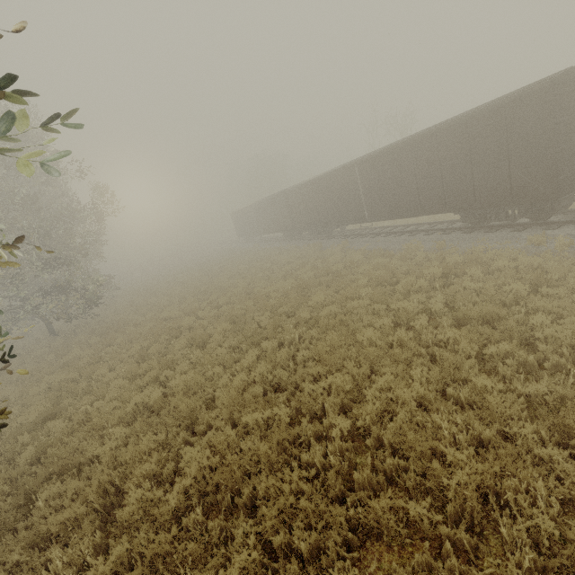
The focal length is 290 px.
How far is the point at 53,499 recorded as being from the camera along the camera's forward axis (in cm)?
585

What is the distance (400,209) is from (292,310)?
28.3 ft

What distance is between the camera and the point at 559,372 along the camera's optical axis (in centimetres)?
536

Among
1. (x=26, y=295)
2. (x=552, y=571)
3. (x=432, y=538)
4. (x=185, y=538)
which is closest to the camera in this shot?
(x=552, y=571)

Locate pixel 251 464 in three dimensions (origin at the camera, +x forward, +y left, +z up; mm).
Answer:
(5059, 640, -3106)

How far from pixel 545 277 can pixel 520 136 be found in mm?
5343

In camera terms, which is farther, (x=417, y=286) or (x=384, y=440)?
(x=417, y=286)

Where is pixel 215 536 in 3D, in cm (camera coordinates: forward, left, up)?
(400, 101, -347)

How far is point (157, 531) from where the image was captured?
423 centimetres

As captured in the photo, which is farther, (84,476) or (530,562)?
(84,476)

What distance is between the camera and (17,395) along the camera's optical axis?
11.6m

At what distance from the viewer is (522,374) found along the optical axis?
557 centimetres

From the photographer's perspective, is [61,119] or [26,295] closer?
[61,119]

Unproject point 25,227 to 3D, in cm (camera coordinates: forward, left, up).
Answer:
(1538, 1401, 320)

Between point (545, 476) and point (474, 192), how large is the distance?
36.8 ft

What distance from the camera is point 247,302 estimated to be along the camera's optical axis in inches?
539

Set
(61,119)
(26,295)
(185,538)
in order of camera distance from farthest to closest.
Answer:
(26,295) > (185,538) > (61,119)

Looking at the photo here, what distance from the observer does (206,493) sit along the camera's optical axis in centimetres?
509

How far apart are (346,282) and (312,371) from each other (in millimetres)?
6306

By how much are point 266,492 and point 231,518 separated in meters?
0.68

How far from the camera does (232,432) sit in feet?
18.8

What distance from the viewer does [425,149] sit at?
510 inches
